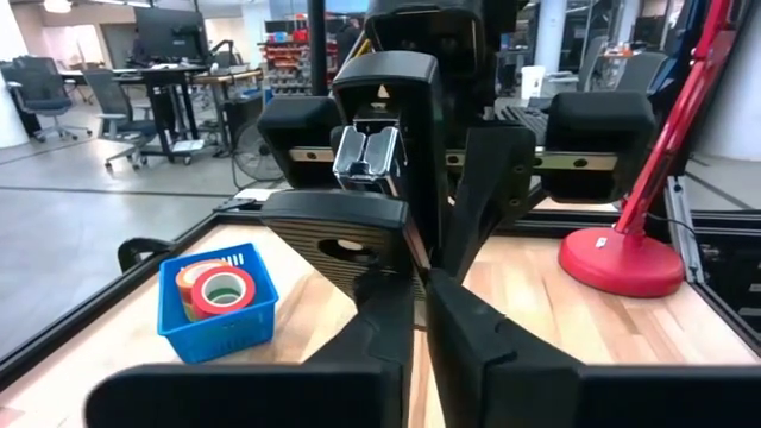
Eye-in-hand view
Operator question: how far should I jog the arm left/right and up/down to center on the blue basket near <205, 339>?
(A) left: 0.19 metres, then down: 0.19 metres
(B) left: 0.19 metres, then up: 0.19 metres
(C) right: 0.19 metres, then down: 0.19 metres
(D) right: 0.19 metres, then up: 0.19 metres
A

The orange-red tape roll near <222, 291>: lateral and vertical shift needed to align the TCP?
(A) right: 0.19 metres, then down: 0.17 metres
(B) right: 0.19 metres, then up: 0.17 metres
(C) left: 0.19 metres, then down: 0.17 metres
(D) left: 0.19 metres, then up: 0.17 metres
C

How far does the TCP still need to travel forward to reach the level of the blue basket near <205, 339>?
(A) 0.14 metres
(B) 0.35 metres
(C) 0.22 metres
C

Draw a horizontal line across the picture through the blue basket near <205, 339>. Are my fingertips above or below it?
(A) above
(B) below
A

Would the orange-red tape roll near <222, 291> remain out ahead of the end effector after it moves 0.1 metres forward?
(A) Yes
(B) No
A

